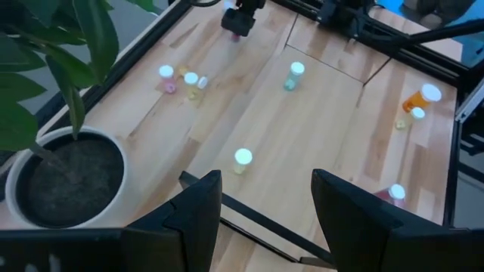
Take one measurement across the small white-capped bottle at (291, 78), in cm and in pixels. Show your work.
Real size ≈ 6.2 cm
Edges: (286, 89), (300, 62)
Apparent size = √((300 - 286)² + (89 - 62)²) = 30 px
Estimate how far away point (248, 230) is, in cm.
39.5
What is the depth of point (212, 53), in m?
0.58
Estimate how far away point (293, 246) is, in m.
0.38
